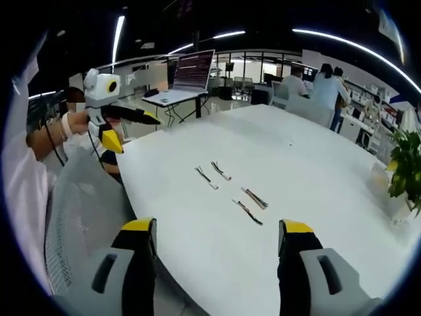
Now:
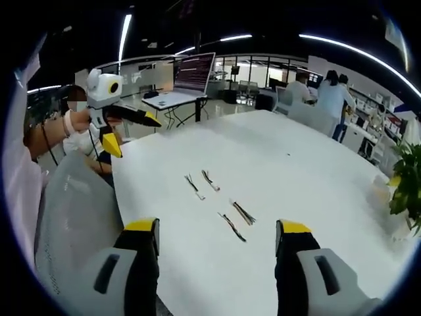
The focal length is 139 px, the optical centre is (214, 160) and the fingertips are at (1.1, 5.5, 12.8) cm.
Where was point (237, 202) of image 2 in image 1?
[249, 189]
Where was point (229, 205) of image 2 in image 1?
[242, 192]
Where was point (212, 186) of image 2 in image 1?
[223, 176]
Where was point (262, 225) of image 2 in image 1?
[273, 210]
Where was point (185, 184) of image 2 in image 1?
[196, 176]
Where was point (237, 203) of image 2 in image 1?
[249, 190]
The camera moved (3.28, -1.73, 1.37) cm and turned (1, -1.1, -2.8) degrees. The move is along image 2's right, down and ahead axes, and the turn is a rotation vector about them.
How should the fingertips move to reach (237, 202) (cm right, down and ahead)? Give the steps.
Same point in image 1: (249, 189)
Lens distortion: small
Without the rotation = (249, 189) rotated by (-1, 1.1, 2.8) degrees = (250, 193)
Shift in x = 250 - 237 = 13 px
Pixels from centre = 250 - 214 = 36 px
Depth = (focal length · move right - pixels from centre · move ahead) / shift = (139 · 3.28 - 36 · 1.37) / 13 = (455.92 - 49.32) / 13 = 406.6 / 13 = 31.3 cm
Right of the camera ≈ 5.4 cm
Down from the camera ≈ 9.8 cm
Offset = (right, down, depth) - fingertips = (5.4, 9.8, 31.3) - (1.1, 5.5, 12.8) = (4.3, 4.3, 18.5) cm
Between the fingers? no
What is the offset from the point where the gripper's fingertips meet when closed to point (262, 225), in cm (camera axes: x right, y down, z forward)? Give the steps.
Same point in image 1: (273, 210)
Lens distortion: too large to triangulate
Depth ≈ 26.3 cm
Right of the camera ≈ 10.2 cm
Down from the camera ≈ 13.9 cm
Offset = (right, down, depth) - fingertips = (10.2, 13.9, 26.3) - (1.1, 5.5, 12.8) = (9.1, 8.4, 13.5) cm
Between the fingers? no
